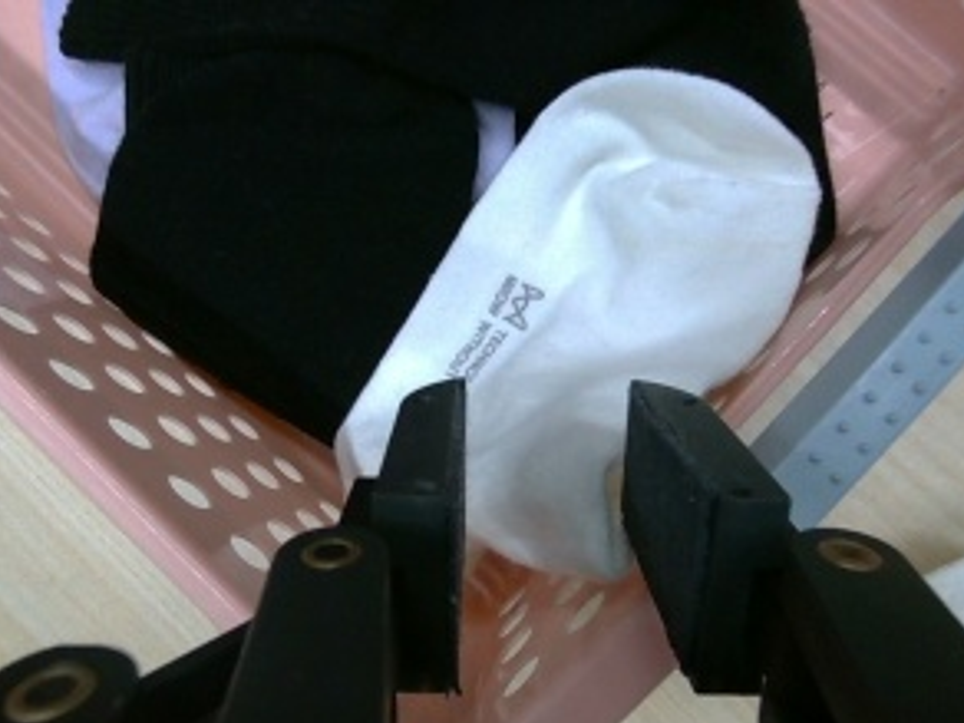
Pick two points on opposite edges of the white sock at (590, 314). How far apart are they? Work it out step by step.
True size ≈ 6.6 cm
Endpoints: (461, 236), (706, 385)
Size in pixels = √((706 − 461)² + (385 − 236)²) = 287 px
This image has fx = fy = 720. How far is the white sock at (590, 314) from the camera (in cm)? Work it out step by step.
Distance = focal length × true size / size in pixels = 720 × 6.6 / 287 = 16.6 cm
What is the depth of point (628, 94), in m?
0.164
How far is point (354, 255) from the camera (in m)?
0.169
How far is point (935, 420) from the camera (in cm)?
18.3
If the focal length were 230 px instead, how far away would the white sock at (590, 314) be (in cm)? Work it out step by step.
Distance = focal length × true size / size in pixels = 230 × 6.6 / 287 = 5.3 cm
